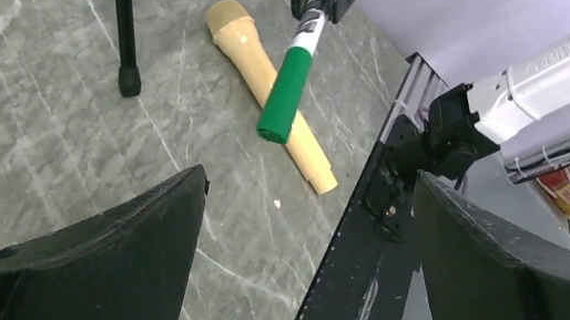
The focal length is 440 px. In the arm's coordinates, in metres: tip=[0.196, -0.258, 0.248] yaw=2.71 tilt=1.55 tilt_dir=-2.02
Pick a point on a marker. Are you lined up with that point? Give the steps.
Marker: pixel (285, 92)
Spot straight below the gripper: (101, 317)
Error right in the picture: about -0.016 m, ignoring height (the point only appears right of the landing spot because of the viewpoint)
Error up in the picture: about 0.026 m
Picture right, in the arm's axes = (cos(yaw), sin(yaw)) = (cos(2.71), sin(2.71)) = (-0.908, 0.418)
Picture up, in the arm's axes = (-sin(yaw), cos(yaw)) = (-0.418, -0.908)
Move = error right * picture right + error up * picture up = -0.016 * (-0.908, 0.418) + 0.026 * (-0.418, -0.908) = (0.004, -0.030) m
Goal = tip + move = (0.196, -0.258) + (0.004, -0.030) = (0.200, -0.288) m
Distance to move = sqrt(0.004^2 + (-0.030)^2) = 0.030 m
Lined up (within 0.02 m)? 0.030 >= 0.02, so no
